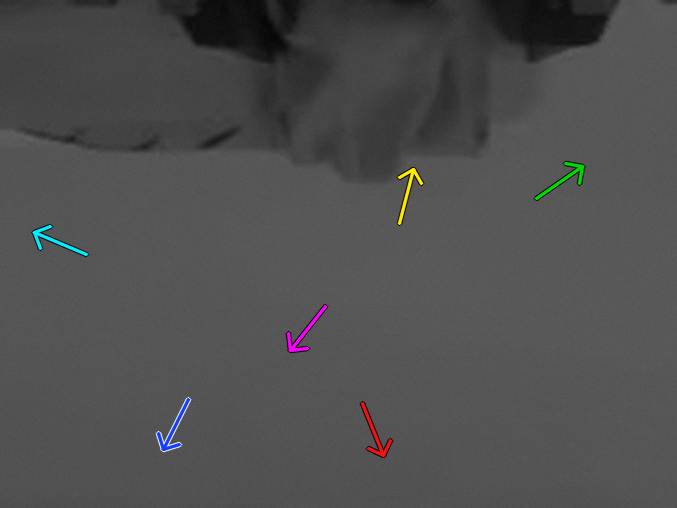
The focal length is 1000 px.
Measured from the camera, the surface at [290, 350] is 0.392 m away.
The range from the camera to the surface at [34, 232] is 0.339 m.
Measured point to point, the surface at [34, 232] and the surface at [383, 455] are 0.209 m apart.
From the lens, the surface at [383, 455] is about 0.475 m away.
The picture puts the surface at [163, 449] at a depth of 0.490 m.
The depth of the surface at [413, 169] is 0.289 m.
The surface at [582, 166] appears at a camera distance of 0.279 m.
